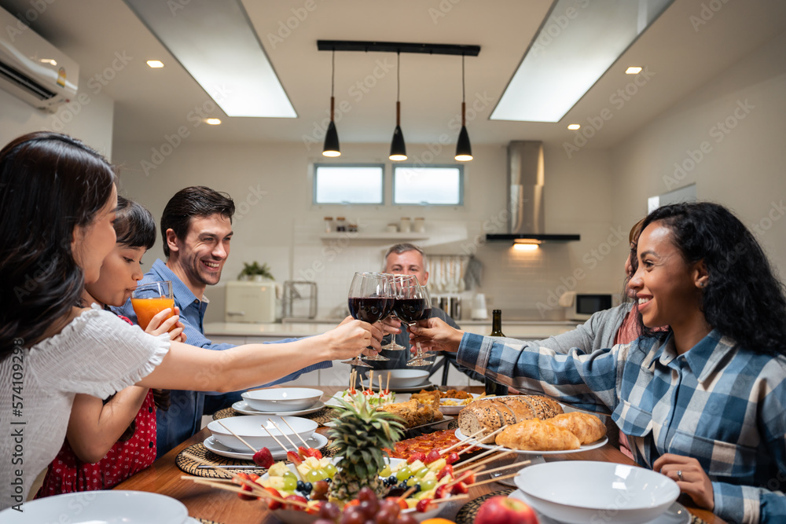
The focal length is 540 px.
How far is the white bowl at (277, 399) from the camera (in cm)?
167.5
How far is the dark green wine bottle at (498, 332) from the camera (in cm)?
199.4
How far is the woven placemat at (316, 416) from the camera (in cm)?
167.4
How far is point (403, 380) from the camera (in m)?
2.05
